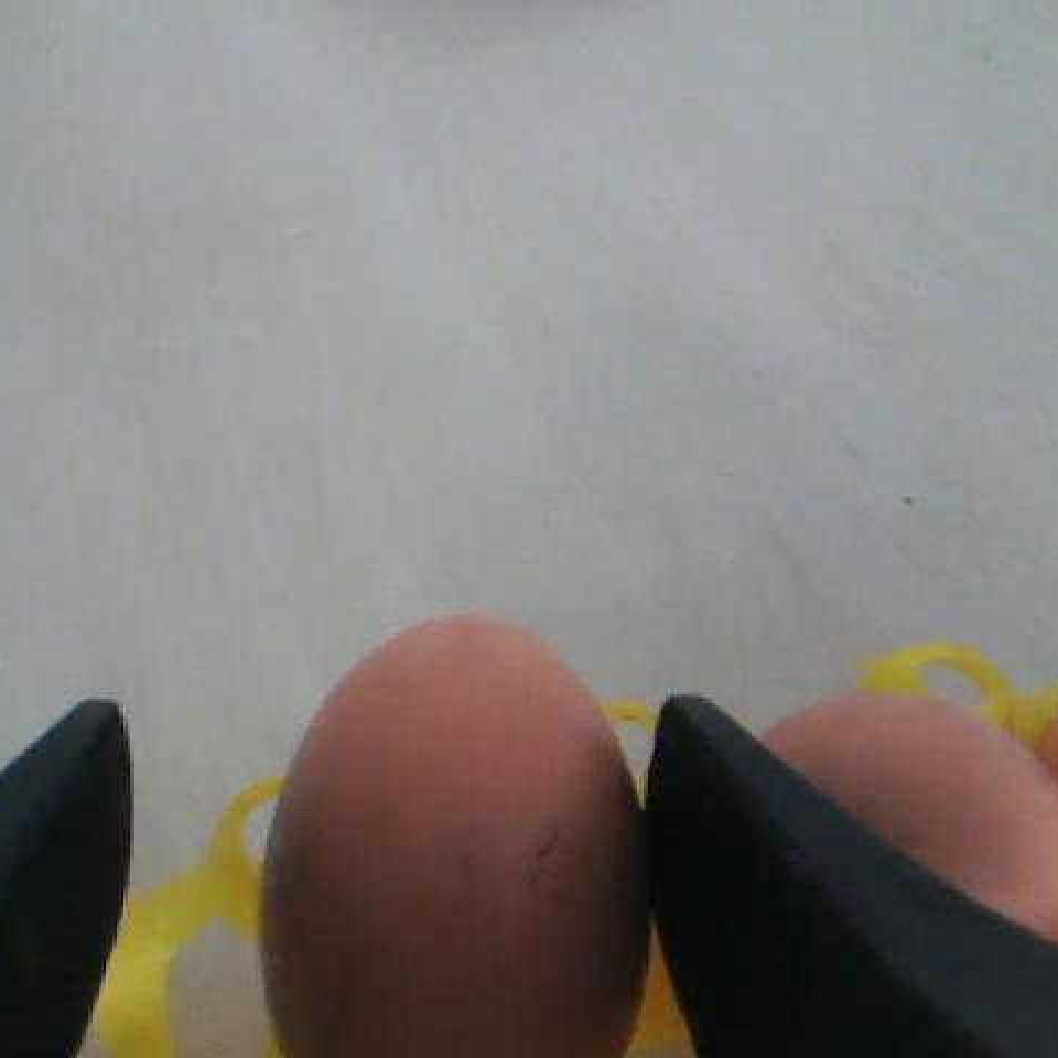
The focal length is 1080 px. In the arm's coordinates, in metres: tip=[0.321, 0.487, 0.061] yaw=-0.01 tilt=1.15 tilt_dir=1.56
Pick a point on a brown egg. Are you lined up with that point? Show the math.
Brown egg: pixel (455, 838)
Going straight down, the gripper lands at: (390, 772)
Offset right in the image ≈ 0.006 m
Offset up in the image ≈ -0.016 m
Image right, in the arm's axes = (cos(yaw), sin(yaw)) = (cos(-0.01), sin(-0.01)) = (1.000, -0.010)
Image up, in the arm's axes = (-sin(yaw), cos(yaw)) = (0.010, 1.000)
Move = offset right · image right + offset up · image up = 0.006 · (1.000, -0.010) + (-0.016) · (0.010, 1.000) = (0.006, -0.016) m
Target = tip + move = (0.321, 0.487) + (0.006, -0.016) = (0.327, 0.471) m
Distance to move = √(0.006² + (-0.016)²) = 0.017 m
Lined up (within 0.02 m)? 0.017 < 0.02, so yes
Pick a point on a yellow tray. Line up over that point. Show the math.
Yellow tray: pixel (142, 959)
Going straight down, the gripper lands at: (390, 772)
Offset right in the image ≈ -0.031 m
Offset up in the image ≈ -0.006 m
Image right, in the arm's axes = (cos(yaw), sin(yaw)) = (cos(-0.01), sin(-0.01)) = (1.000, -0.010)
Image up, in the arm's axes = (-sin(yaw), cos(yaw)) = (0.010, 1.000)
Move = offset right · image right + offset up · image up = -0.031 · (1.000, -0.010) + (-0.006) · (0.010, 1.000) = (-0.031, -0.006) m
Target = tip + move = (0.321, 0.487) + (-0.031, -0.006) = (0.290, 0.481) m
Distance to move = √((-0.031)² + (-0.006)²) = 0.032 m
Lined up to begin with (within 0.02 m)? 0.032 ≥ 0.02, so no
